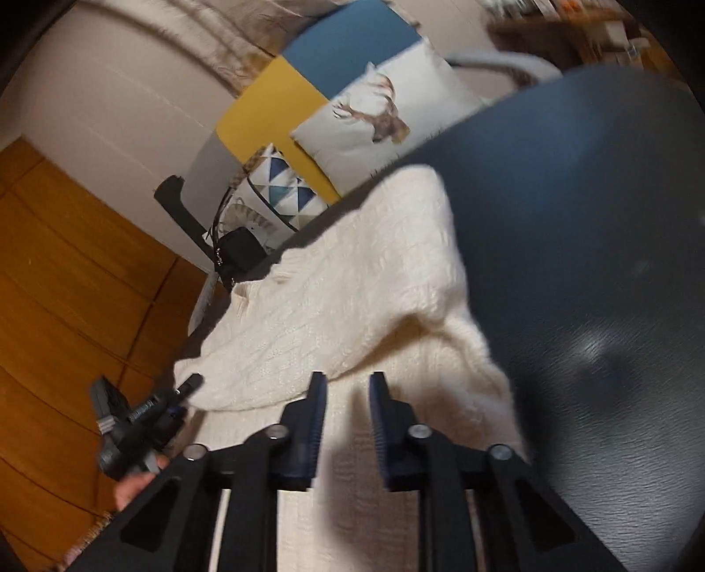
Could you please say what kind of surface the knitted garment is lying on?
It is lying on a dark, shiny surface.
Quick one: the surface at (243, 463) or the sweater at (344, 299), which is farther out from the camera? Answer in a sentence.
The sweater at (344, 299) is deeper.
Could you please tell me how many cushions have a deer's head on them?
Just one
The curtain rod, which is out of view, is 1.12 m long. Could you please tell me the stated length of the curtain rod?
1.12 m
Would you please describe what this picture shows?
A cream knitted garment lies partly folded on a dark, shiny surface in front of a gripper's black jaws, with cushions and another black device in the background.
